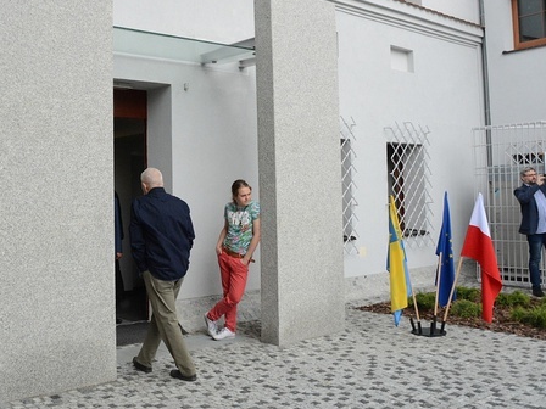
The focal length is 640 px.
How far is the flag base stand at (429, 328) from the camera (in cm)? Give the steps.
Edge pixels: (411, 327), (445, 328)
Real span ≈ 35.5 cm
Span in pixels = sqrt((445 - 411)^2 + (328 - 327)^2) = 34 px
Depth = focal length * real span / span in pixels = 640 * 35.5 / 34 = 668.2 cm
